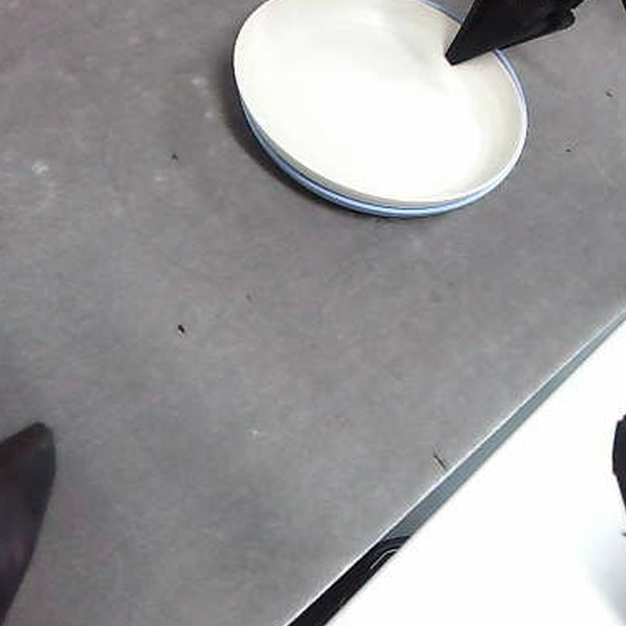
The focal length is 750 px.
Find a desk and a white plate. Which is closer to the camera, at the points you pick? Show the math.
Desk: at (44, 193), depth ≈ 44.7 cm
White plate: at (365, 90), depth ≈ 53.4 cm
Depths: 44.7 < 53.4
Closer: desk
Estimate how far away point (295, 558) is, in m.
0.368
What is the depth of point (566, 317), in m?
0.478
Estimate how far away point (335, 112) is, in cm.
51.6
